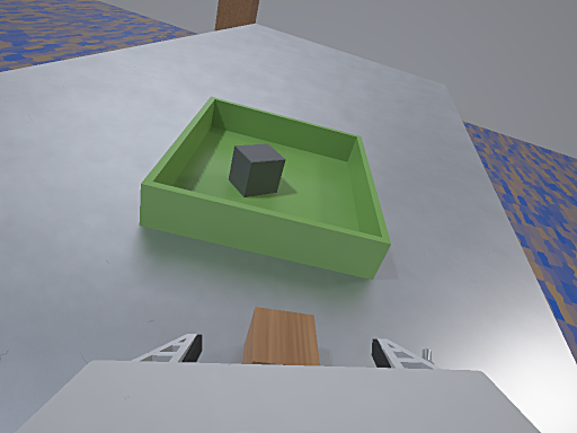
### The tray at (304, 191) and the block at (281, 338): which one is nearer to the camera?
block

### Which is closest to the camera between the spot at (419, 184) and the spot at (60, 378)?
spot at (60, 378)

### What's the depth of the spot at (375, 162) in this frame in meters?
0.47

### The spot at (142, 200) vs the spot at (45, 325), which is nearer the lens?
spot at (45, 325)

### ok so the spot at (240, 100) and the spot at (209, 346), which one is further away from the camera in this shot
spot at (240, 100)

